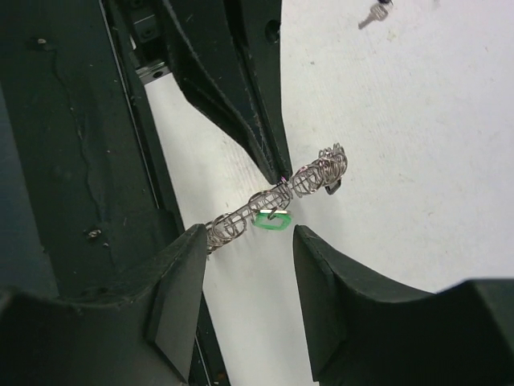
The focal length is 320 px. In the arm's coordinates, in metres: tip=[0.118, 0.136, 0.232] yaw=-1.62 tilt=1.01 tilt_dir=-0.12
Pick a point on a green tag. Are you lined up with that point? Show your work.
Green tag: pixel (263, 220)
Where the gripper would land if lowered vertically: (228, 234)
Offset right in the image: about 0.015 m
Offset up in the image: about 0.008 m
Image right, in the arm's axes = (cos(yaw), sin(yaw)) = (cos(-1.62), sin(-1.62)) = (-0.049, -0.999)
Image up, in the arm's axes = (-sin(yaw), cos(yaw)) = (0.999, -0.049)
Move = offset right * image right + offset up * image up = 0.015 * (-0.049, -0.999) + 0.008 * (0.999, -0.049) = (0.007, -0.015) m
New position = tip + move = (0.118, 0.136) + (0.007, -0.015) = (0.125, 0.121) m
Distance to move = sqrt(0.007^2 + (-0.015)^2) = 0.017 m
Lined up (within 0.02 m)? 0.017 < 0.02, so yes
